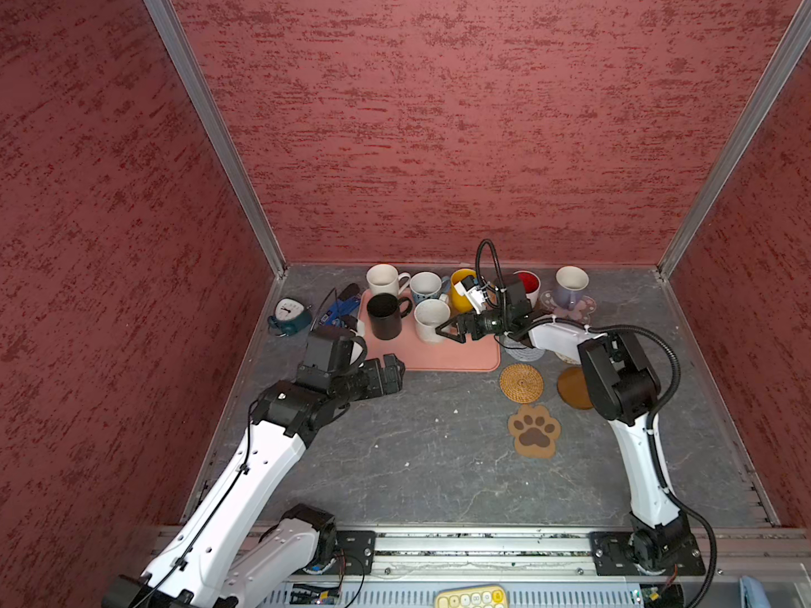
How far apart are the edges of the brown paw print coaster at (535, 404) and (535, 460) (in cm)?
12.2
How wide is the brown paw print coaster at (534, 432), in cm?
12.1
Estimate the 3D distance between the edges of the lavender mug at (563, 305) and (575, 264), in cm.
12.2
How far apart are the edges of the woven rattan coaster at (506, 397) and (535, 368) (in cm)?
10.4
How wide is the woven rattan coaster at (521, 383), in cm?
10.0
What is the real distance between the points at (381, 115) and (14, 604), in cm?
98.3
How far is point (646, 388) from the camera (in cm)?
61.8
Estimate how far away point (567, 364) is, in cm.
102.5
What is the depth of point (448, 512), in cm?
80.9
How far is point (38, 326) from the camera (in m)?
0.55
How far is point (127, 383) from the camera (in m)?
0.70
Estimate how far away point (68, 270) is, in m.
0.59
